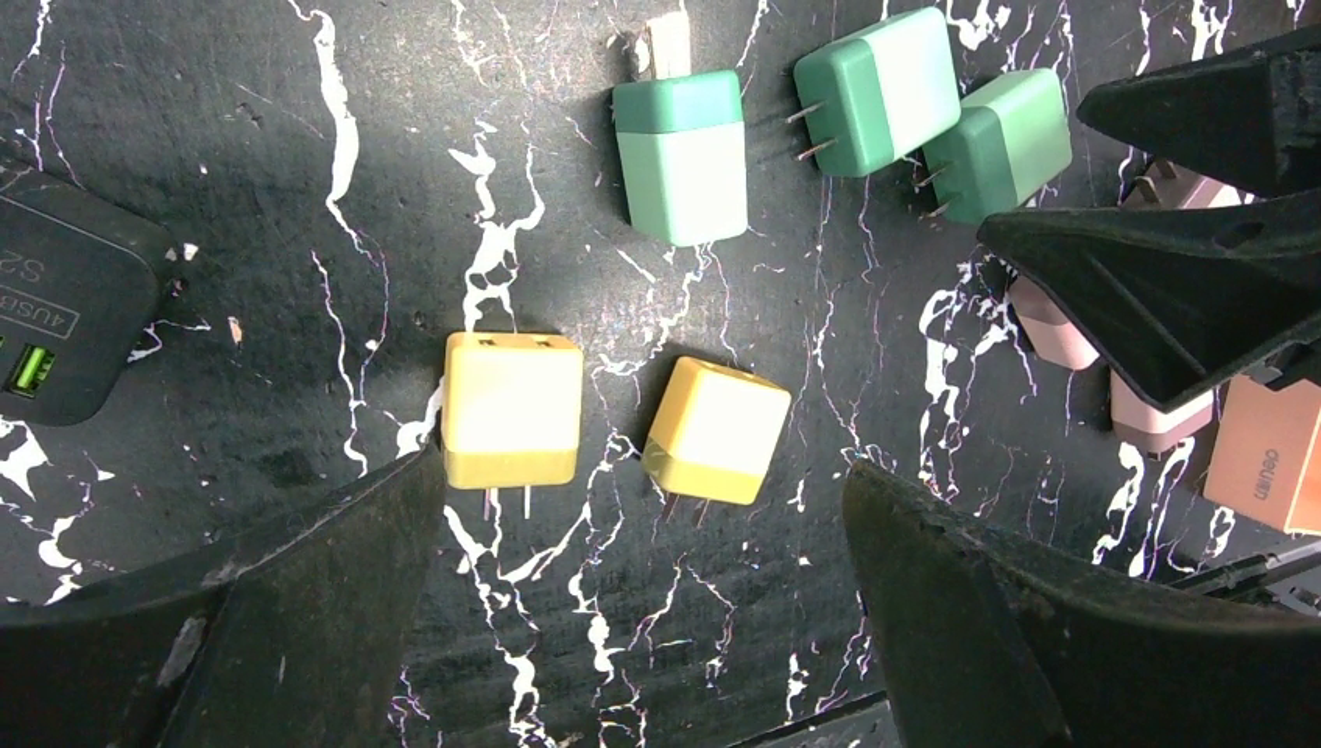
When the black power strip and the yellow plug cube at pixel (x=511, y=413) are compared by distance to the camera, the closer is the black power strip.
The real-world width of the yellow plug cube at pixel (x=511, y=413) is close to four centimetres.
